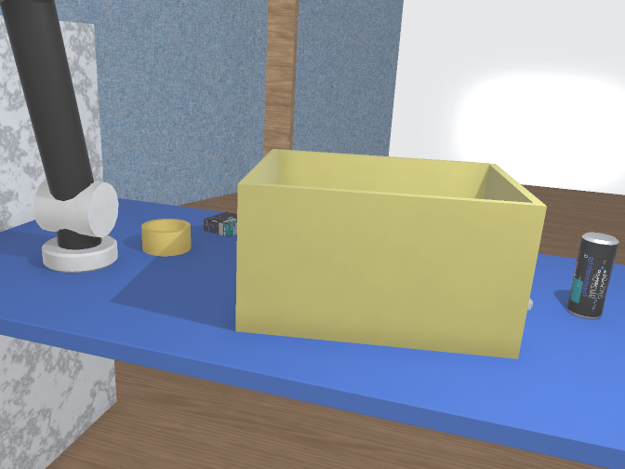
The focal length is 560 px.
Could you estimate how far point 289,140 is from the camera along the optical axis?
8.829ft

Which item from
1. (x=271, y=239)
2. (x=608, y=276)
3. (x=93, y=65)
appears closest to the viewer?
(x=271, y=239)

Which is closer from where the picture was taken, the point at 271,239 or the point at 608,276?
the point at 271,239

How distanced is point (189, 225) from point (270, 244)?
40.8 cm

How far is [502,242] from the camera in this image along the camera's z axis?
2.438 feet

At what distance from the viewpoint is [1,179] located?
3.802 ft

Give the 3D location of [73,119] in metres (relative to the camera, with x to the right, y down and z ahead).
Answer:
(-0.394, -0.189, 0.914)

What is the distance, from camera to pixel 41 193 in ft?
3.210

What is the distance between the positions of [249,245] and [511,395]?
38.7 centimetres

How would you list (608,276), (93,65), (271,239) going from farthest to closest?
1. (93,65)
2. (608,276)
3. (271,239)

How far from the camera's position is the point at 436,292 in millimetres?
772

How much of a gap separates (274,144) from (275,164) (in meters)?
1.748

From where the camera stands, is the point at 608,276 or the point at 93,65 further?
the point at 93,65

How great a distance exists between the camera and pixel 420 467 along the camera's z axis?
1517 millimetres

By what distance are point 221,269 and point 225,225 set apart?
198 mm

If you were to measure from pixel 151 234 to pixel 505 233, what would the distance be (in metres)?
0.661

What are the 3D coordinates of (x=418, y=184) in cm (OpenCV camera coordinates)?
(19.1, -9.0, 101.9)

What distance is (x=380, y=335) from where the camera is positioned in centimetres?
79.9

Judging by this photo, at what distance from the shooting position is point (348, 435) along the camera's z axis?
1.627 m

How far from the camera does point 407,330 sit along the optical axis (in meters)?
0.793

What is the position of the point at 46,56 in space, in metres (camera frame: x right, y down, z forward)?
(-0.404, -0.271, 0.846)

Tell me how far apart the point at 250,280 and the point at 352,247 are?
0.495 feet
